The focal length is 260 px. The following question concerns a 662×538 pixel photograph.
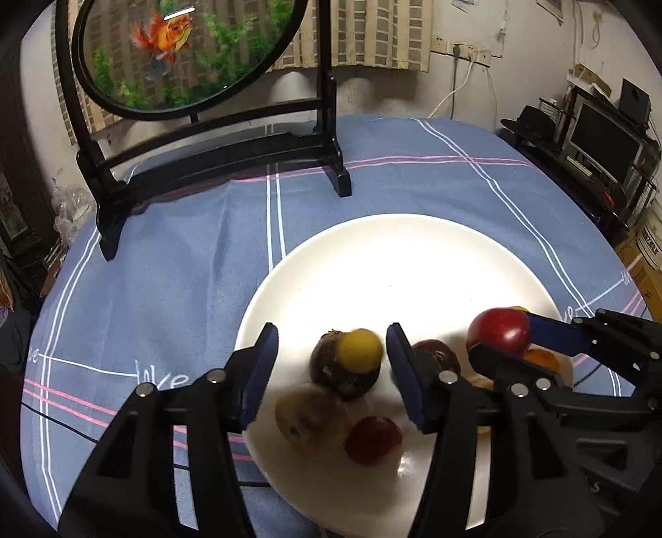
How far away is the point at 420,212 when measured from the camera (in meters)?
0.273

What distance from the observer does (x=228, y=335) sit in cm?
18.4

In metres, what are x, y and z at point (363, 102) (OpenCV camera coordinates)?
(0.126, -0.614, 0.837)

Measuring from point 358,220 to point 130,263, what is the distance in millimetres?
262

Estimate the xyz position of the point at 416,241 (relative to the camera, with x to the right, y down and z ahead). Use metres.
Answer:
(0.077, -0.019, 0.219)

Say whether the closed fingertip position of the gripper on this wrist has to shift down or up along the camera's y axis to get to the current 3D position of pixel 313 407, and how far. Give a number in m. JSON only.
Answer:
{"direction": "down", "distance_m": 0.037}

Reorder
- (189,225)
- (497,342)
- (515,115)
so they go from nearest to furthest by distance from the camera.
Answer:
1. (497,342)
2. (189,225)
3. (515,115)

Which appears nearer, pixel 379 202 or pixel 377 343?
pixel 377 343

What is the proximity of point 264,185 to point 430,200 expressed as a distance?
21.6 cm

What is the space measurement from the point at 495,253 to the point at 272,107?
0.967 ft

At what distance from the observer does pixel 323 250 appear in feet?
0.668

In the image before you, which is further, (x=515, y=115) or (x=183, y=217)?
(x=515, y=115)

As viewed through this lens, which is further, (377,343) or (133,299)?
(133,299)

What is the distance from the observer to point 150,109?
0.207 meters

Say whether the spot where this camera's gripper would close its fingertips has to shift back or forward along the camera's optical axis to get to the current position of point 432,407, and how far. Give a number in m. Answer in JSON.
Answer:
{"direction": "back", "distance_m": 0.065}

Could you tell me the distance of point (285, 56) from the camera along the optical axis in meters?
0.645

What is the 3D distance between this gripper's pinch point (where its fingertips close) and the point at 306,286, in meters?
0.066

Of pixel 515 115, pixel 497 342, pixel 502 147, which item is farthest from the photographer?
pixel 515 115

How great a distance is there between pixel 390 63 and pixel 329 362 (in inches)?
34.00

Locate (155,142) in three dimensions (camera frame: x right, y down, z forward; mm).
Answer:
(-222, -151, 240)

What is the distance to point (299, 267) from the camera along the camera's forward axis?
19.3cm

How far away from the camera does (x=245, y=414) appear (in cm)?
6.7

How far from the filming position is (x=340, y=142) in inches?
15.47

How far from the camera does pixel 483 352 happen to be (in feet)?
0.343

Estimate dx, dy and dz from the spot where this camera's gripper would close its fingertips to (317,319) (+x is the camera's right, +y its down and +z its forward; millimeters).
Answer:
(-10, 7, 54)

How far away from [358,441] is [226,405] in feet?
0.272

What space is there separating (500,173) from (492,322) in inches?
12.53
